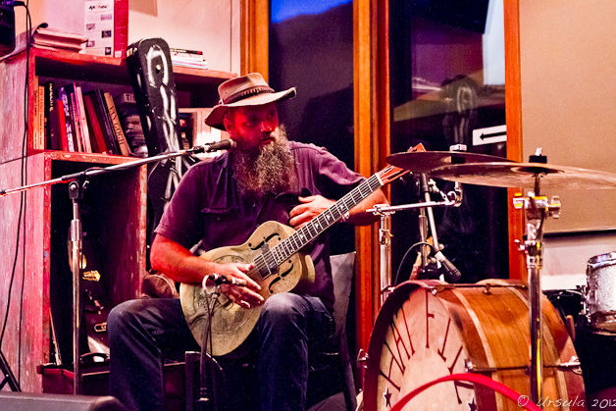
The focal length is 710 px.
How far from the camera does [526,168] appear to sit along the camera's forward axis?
6.03ft

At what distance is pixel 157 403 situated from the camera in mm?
2628

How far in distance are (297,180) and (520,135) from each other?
3.07 feet

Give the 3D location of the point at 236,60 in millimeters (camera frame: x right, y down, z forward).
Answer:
(-449, -916, 4465)

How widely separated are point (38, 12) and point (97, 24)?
375mm

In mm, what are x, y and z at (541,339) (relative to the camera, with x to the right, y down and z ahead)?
(599, 344, 1816)

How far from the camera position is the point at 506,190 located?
9.97 ft

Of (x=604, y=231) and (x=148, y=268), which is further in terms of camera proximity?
(x=148, y=268)

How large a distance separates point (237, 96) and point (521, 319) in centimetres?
161

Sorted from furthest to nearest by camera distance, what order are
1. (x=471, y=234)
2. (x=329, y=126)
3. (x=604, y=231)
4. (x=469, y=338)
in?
(x=329, y=126)
(x=471, y=234)
(x=604, y=231)
(x=469, y=338)

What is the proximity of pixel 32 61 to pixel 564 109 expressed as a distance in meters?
2.41

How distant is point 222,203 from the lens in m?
2.97

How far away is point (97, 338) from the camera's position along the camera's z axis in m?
3.36

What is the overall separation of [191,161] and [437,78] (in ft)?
4.28

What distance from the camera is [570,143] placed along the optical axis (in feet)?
9.20

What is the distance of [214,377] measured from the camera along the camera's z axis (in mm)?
2622

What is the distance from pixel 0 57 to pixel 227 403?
1.99 meters

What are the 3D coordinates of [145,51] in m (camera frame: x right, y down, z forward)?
(-0.82, -0.77, 3.56)

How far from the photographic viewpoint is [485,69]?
317 centimetres

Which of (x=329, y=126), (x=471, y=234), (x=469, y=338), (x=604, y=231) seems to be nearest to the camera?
(x=469, y=338)

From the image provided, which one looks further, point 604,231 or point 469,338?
point 604,231

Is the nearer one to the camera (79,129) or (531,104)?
(531,104)

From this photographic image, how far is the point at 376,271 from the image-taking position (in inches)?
143
